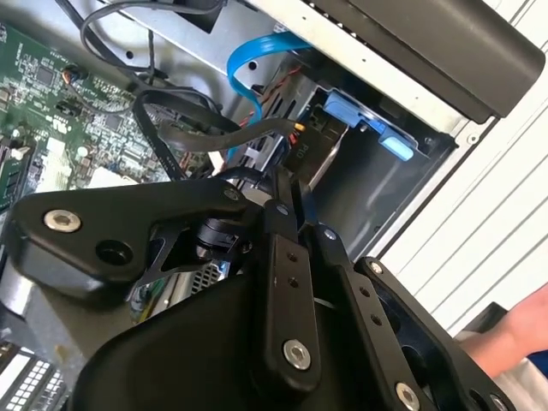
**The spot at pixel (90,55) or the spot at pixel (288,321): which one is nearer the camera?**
The spot at pixel (288,321).

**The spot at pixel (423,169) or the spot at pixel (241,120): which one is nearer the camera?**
The spot at pixel (423,169).

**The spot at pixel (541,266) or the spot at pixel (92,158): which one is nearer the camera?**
The spot at pixel (92,158).

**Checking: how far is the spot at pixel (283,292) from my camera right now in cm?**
8.0 centimetres.

